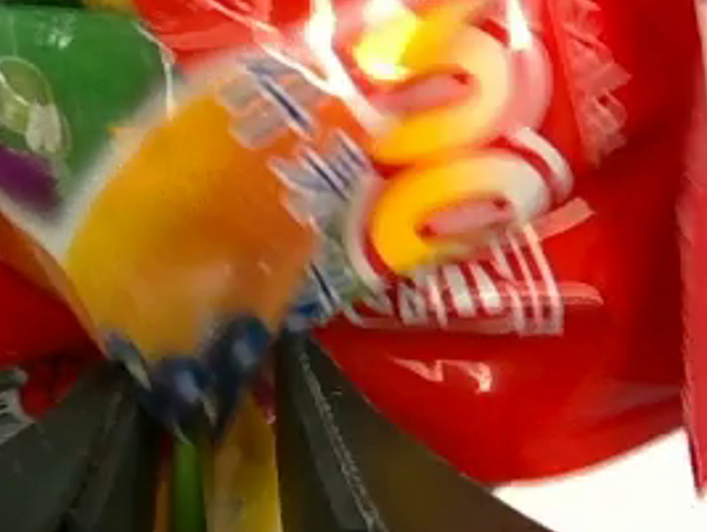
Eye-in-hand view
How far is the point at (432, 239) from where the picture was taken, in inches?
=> That's 5.5 in.
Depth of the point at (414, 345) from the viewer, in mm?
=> 142 mm or so.
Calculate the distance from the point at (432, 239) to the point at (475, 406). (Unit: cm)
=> Just about 2.3 cm.
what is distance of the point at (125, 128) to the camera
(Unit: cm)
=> The point at (125, 128) sits about 13.1 cm away.
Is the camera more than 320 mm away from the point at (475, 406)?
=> no
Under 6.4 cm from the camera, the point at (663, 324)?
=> no
